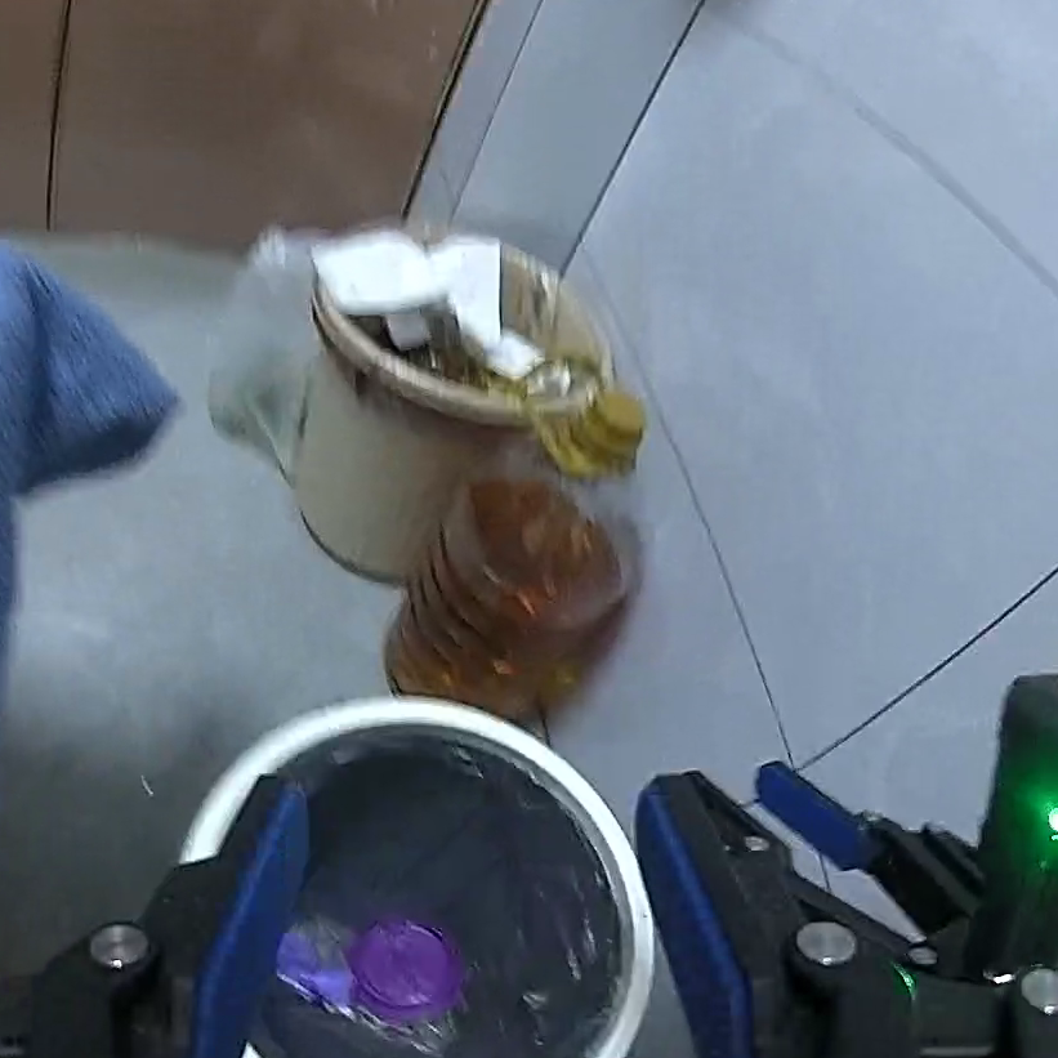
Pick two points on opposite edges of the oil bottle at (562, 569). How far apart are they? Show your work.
Physical span ≈ 15.4 cm
Endpoints: (453, 509), (625, 604)
Span in pixels = √((625 - 453)² + (604 - 509)²) = 196 px
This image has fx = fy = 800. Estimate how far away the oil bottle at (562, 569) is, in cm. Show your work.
Depth = focal length · physical span / span in pixels = 800 · 15.4 / 196 = 62.9 cm
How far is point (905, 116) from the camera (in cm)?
36.5
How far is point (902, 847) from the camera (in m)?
0.224
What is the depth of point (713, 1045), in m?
0.074
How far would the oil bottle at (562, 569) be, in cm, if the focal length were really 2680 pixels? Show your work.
Depth = focal length · physical span / span in pixels = 2680 · 15.4 / 196 = 210.6 cm
